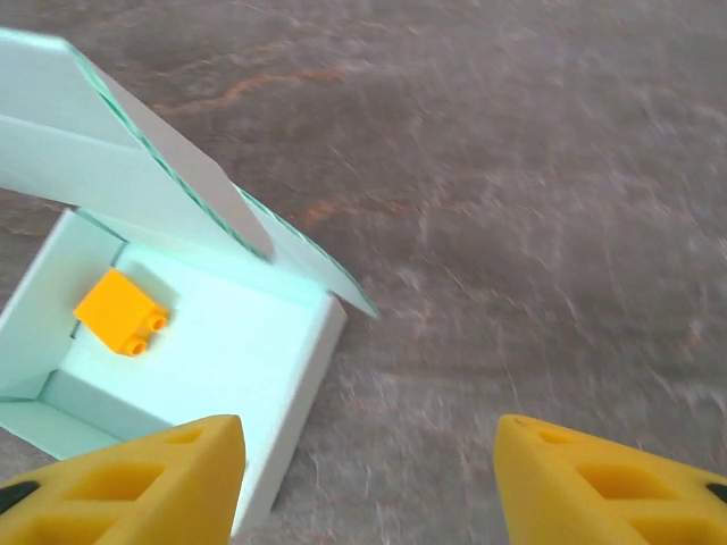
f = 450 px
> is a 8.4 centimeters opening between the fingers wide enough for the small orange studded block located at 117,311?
Yep
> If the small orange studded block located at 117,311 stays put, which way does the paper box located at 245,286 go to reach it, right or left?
Left
